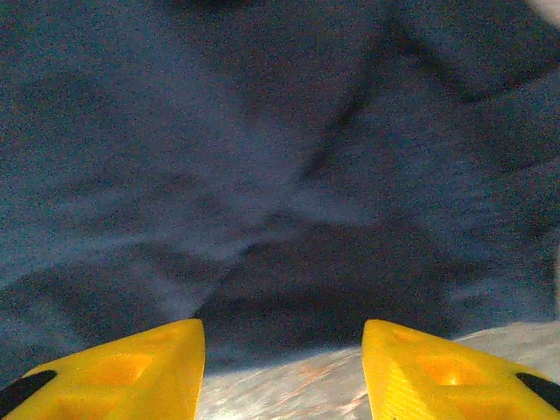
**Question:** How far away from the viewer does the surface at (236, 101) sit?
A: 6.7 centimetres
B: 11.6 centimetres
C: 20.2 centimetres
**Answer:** B

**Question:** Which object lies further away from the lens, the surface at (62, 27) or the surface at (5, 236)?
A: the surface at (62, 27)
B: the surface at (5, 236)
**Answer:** B

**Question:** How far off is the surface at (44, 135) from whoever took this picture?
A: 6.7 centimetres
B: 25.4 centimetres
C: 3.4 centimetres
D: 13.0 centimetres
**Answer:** D

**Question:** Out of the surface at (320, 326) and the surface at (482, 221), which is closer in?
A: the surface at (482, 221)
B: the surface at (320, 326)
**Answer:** A

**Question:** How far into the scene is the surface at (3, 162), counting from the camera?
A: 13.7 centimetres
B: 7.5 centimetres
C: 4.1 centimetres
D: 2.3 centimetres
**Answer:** A

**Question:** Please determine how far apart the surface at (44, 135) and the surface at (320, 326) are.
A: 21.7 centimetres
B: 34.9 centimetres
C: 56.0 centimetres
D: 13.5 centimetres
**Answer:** D

